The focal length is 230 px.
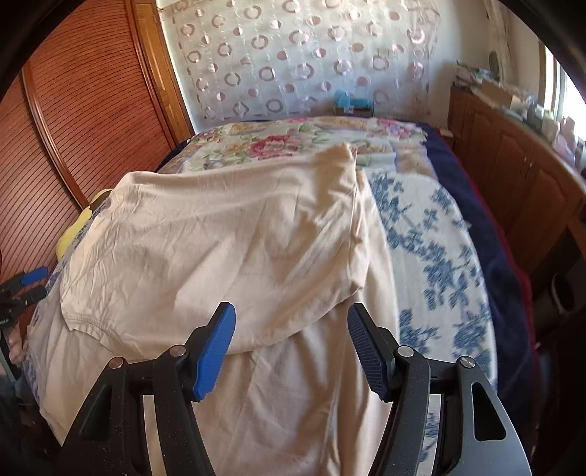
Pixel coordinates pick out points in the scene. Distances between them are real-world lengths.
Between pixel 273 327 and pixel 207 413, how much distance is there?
0.08m

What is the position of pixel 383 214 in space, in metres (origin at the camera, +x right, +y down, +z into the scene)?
(0.096, -0.038, 0.223)

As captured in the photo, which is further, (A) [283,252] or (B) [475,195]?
(B) [475,195]

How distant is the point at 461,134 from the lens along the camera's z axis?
4.079ft

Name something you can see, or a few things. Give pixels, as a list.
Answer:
- wooden louvred wardrobe [84, 121]

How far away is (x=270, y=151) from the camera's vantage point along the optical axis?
96.7 centimetres

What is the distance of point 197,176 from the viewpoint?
32.1 cm

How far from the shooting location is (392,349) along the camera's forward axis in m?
0.08

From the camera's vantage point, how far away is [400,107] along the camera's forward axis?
4.782 ft

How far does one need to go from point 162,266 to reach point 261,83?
1.98 meters

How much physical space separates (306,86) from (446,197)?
184.7cm

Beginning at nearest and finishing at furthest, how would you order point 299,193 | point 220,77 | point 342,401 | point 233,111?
point 342,401 < point 299,193 < point 220,77 < point 233,111

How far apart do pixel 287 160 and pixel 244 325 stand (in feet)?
0.73

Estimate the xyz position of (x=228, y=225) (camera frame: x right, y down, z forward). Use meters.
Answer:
(-0.069, -0.028, 0.243)

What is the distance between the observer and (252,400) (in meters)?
0.13

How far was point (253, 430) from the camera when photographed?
11.3 cm

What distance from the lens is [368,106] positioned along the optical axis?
1.44m

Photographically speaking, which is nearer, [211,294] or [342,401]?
[342,401]
